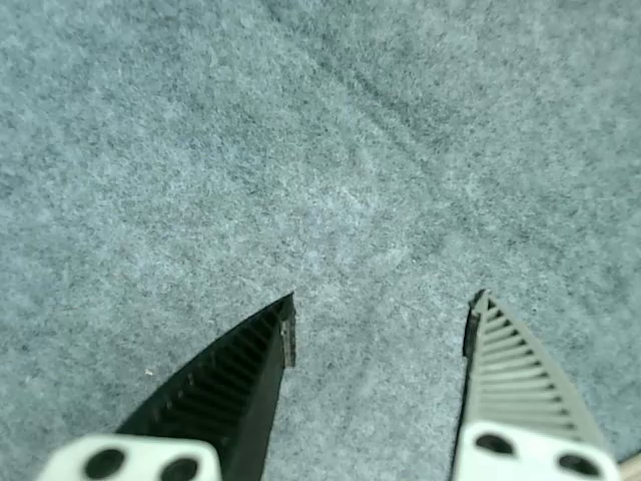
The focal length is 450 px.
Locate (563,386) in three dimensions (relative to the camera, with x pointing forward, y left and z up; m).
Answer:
(0.087, -0.047, -0.028)

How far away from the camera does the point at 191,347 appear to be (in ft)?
0.51

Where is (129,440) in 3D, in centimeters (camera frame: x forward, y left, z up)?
(7.6, 3.1, -3.3)

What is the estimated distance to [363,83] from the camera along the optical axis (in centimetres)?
13.6

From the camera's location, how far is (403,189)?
144 millimetres

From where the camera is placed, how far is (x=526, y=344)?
0.10m

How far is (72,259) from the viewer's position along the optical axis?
0.15 m

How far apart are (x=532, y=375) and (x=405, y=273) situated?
6.3cm

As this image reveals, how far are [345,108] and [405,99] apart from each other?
18 mm

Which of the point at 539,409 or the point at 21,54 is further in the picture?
the point at 21,54

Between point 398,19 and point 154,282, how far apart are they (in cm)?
11.1

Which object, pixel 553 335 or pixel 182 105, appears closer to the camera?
pixel 182 105

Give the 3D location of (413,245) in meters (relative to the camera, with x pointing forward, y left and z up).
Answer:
(0.148, -0.031, -0.002)

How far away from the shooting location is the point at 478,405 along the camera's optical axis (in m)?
0.08

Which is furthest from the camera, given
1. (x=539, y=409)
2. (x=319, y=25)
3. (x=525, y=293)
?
(x=525, y=293)

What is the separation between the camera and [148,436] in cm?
7.7

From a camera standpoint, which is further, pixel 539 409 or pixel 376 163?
pixel 376 163

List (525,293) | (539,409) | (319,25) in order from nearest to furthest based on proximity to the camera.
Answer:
(539,409) → (319,25) → (525,293)

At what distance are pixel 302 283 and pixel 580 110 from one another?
10.2 cm

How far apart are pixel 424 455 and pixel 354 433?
2.8cm

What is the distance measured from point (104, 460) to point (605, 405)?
0.548 feet

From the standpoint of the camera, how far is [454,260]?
15.0 centimetres

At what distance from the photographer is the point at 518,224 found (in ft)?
0.48
